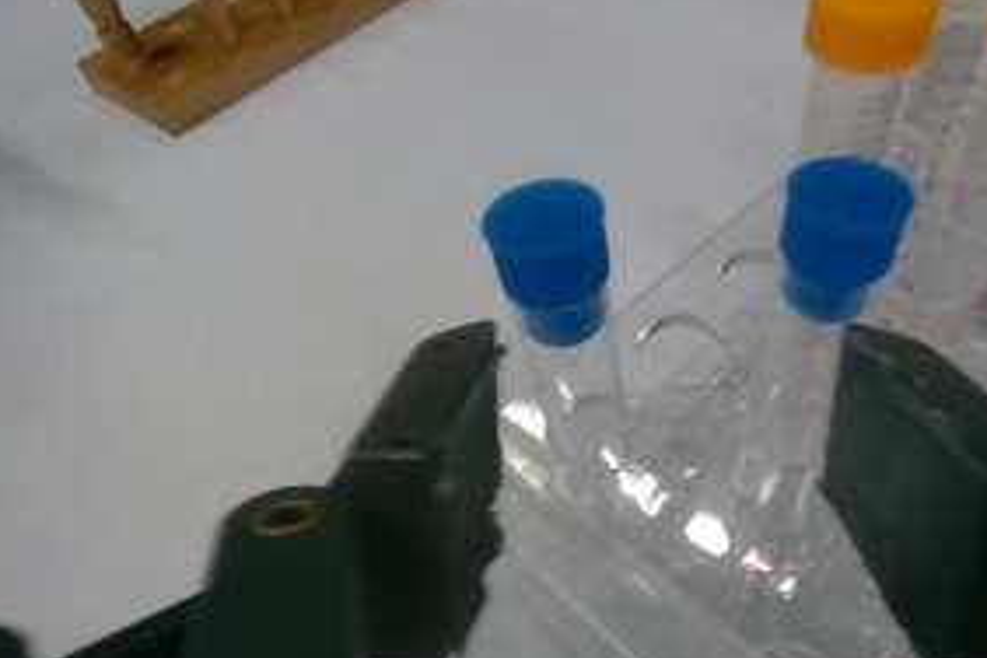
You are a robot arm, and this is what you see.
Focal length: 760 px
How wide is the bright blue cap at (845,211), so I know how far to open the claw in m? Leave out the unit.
0.014
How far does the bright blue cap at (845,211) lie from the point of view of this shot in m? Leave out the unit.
0.096
